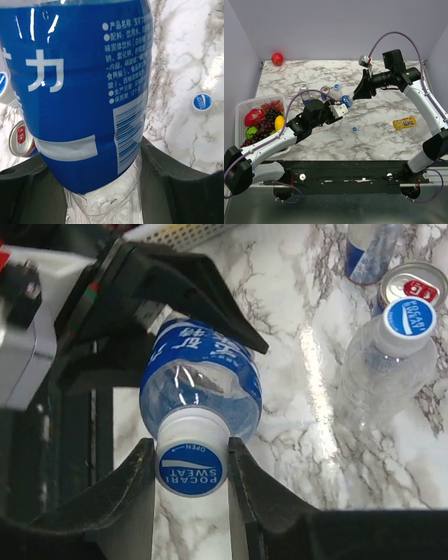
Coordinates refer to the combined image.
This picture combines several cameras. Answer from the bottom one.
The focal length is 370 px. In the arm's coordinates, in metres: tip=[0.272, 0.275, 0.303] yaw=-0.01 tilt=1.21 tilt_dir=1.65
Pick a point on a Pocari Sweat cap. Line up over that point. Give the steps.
Pocari Sweat cap: pixel (192, 462)
Where the gripper would land: (193, 446)
Offset right in the image ~ 0.002 m
Offset up in the image ~ -0.009 m
Image right, in the arm's axes = (cos(yaw), sin(yaw)) = (cos(-0.01), sin(-0.01)) = (1.000, -0.010)
Image up, in the arm's axes = (-sin(yaw), cos(yaw)) = (0.010, 1.000)
Move = offset right * image right + offset up * image up = 0.002 * (1.000, -0.010) + (-0.009) * (0.010, 1.000) = (0.002, -0.009) m
Goal = tip + move = (0.272, 0.275) + (0.002, -0.009) = (0.274, 0.266) m
Distance to move = sqrt(0.002**2 + (-0.009)**2) = 0.009 m
Lined up to begin with (within 0.02 m)? 0.009 < 0.02, so yes
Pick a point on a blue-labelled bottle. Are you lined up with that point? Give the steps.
Blue-labelled bottle: pixel (197, 381)
Where the gripper would land: (193, 446)
Offset right in the image ~ -0.002 m
Offset up in the image ~ 0.032 m
Image right, in the arm's axes = (cos(yaw), sin(yaw)) = (cos(-0.01), sin(-0.01)) = (1.000, -0.010)
Image up, in the arm's axes = (-sin(yaw), cos(yaw)) = (0.010, 1.000)
Move = offset right * image right + offset up * image up = -0.002 * (1.000, -0.010) + 0.032 * (0.010, 1.000) = (-0.002, 0.032) m
Goal = tip + move = (0.272, 0.275) + (-0.002, 0.032) = (0.270, 0.307) m
Distance to move = sqrt((-0.002)**2 + 0.032**2) = 0.032 m
Lined up (within 0.02 m)? 0.032 >= 0.02, so no
